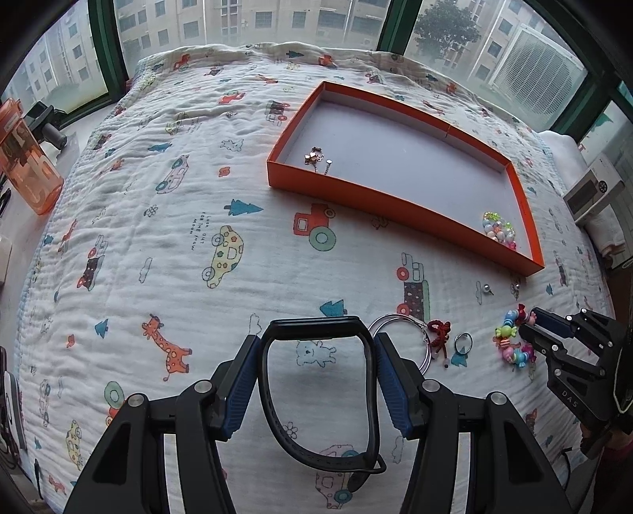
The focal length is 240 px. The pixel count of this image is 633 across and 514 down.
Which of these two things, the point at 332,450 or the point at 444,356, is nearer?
the point at 332,450

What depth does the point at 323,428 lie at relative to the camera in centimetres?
13.5

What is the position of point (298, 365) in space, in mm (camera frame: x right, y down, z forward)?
(-12, 59, 151)

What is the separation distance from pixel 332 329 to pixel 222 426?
0.218 feet

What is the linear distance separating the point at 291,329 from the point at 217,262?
9.4 centimetres

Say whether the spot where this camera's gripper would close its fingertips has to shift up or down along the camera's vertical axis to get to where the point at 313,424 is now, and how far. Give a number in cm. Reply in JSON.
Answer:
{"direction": "down", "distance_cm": 6.1}

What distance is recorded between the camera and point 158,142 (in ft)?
0.713

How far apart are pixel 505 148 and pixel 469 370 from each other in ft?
1.413

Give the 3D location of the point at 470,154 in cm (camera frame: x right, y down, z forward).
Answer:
(22.8, -17.8, 27.5)

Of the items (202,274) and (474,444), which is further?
(202,274)

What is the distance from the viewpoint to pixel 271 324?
112 millimetres

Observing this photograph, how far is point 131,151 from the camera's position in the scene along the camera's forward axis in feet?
0.679

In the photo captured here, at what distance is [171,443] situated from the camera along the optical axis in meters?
0.115

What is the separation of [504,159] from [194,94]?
47.8 centimetres

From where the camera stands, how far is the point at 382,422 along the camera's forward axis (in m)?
0.139

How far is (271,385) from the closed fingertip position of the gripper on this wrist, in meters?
0.048

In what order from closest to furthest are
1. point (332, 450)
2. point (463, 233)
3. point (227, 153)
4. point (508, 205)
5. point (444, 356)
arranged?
point (332, 450) → point (444, 356) → point (463, 233) → point (227, 153) → point (508, 205)

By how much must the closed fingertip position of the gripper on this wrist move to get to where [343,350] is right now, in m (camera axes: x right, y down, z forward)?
(0.018, 0.016, 0.027)

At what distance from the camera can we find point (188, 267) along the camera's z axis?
167mm

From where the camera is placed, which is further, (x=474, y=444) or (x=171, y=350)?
(x=171, y=350)

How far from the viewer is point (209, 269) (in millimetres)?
169

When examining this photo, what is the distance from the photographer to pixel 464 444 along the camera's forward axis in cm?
13.3

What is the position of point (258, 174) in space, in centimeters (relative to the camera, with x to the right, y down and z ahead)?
(-5.5, -9.4, 20.9)

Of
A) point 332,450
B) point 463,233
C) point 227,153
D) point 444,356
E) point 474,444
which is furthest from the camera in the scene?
point 227,153

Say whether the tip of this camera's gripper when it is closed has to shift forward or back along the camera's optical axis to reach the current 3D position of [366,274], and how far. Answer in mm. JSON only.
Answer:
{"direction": "forward", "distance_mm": 52}

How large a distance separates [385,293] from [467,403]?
0.386 ft

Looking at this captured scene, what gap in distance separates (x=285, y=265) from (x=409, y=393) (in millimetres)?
128
